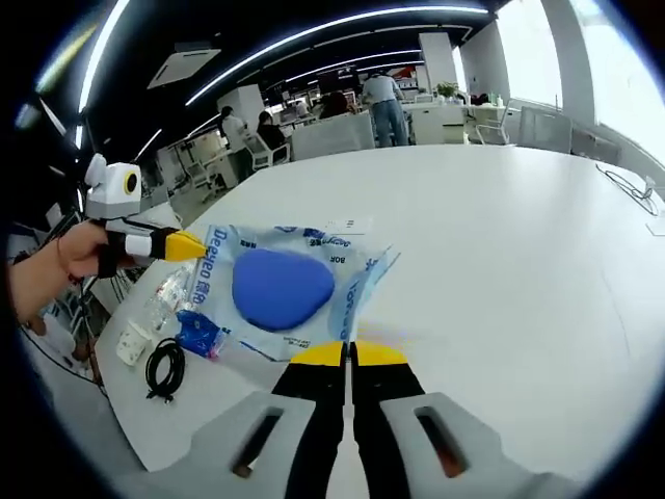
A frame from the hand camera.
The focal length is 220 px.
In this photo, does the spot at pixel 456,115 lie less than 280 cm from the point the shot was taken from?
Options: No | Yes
No
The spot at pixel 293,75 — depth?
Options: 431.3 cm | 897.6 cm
431.3 cm
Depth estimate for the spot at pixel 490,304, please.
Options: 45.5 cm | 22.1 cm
22.1 cm
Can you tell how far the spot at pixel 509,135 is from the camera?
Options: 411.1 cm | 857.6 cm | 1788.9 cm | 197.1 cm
197.1 cm
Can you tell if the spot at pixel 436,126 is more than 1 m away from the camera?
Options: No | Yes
Yes
